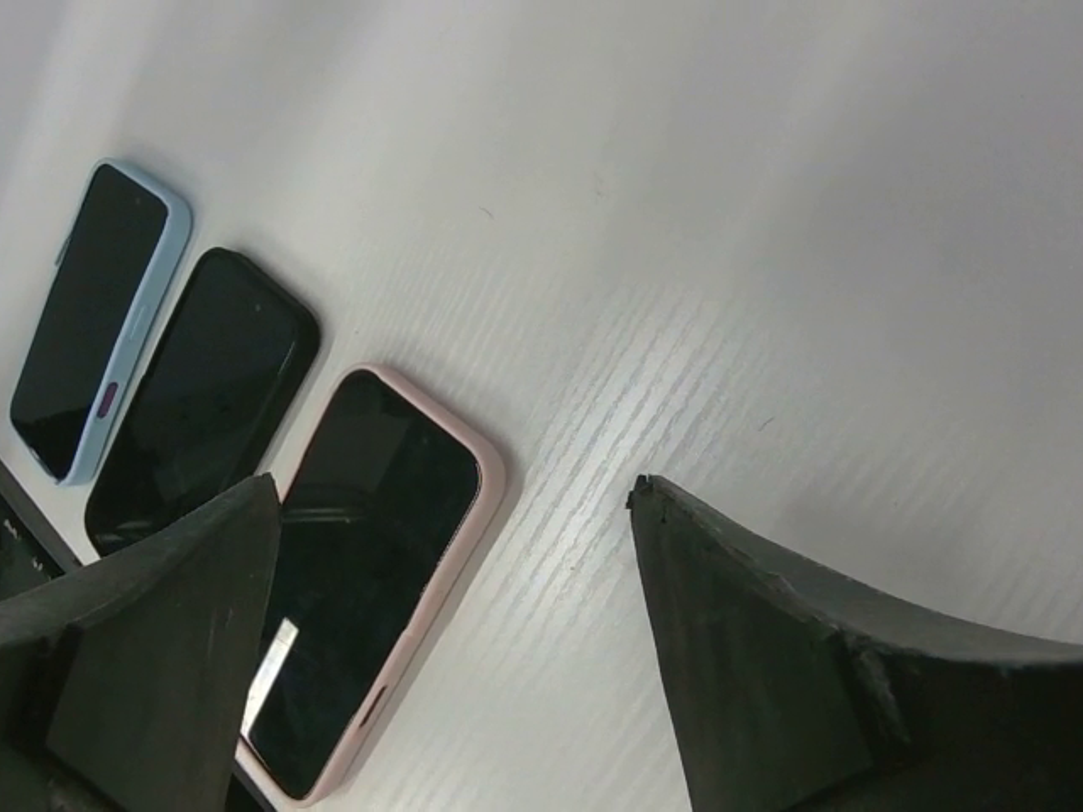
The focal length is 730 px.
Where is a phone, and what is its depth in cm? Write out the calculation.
Location: (124, 246)
Opposite edges: (38, 459), (150, 178)
Size in pixels = sqrt((150 - 38)**2 + (459 - 178)**2) = 302 px
Actual size ~ 14.9 cm
Depth = focal length * actual size / size in pixels = 730 * 14.9 / 302 = 36.0 cm
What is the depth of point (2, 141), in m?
0.42
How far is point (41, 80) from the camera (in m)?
0.40
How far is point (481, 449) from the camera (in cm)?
22.9
